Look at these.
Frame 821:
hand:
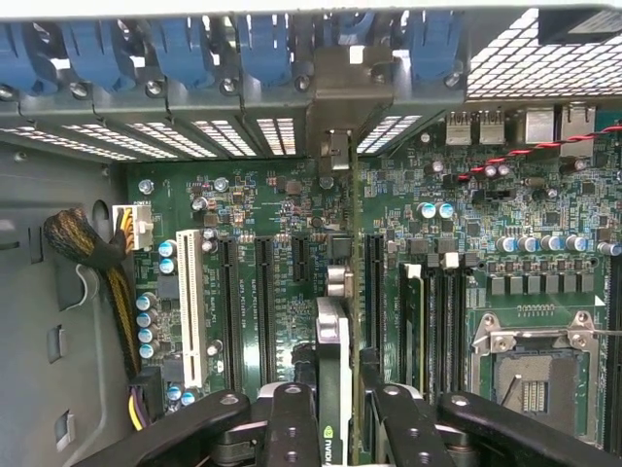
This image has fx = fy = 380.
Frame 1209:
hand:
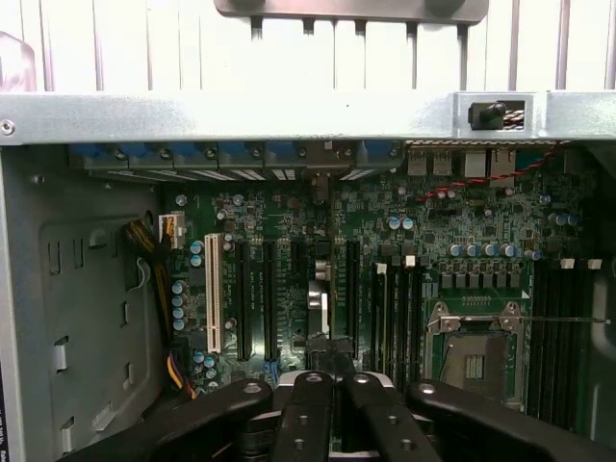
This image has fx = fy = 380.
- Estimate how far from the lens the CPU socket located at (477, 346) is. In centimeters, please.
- Maybe 28.7 cm.
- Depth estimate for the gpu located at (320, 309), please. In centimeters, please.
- Roughly 21.2 cm from the viewpoint.
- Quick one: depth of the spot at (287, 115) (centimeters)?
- 12.7 cm, roughly.
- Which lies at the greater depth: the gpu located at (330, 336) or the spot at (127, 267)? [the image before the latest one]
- The spot at (127, 267).
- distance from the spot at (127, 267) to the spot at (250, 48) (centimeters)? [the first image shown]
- They're about 15.8 cm apart.
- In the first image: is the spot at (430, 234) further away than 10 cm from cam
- Yes.
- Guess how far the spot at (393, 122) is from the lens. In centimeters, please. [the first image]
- I'd say 12.7 cm.
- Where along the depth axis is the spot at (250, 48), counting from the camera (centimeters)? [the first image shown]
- The spot at (250, 48) sits about 8.9 cm away.
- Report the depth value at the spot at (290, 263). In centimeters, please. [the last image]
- Around 28.1 cm.
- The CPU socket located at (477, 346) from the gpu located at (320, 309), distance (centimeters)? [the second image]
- It's about 15.0 cm.
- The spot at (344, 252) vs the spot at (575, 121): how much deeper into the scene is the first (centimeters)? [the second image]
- Something like 15.2 cm.
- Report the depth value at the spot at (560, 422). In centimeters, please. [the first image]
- About 22.4 cm.
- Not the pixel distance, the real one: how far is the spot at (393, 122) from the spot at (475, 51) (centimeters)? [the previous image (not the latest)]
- 3.3 cm or so.
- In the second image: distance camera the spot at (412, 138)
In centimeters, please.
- It's 13.0 cm away.
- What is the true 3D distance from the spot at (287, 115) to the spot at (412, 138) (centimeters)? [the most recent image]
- Looks like 4.3 cm.
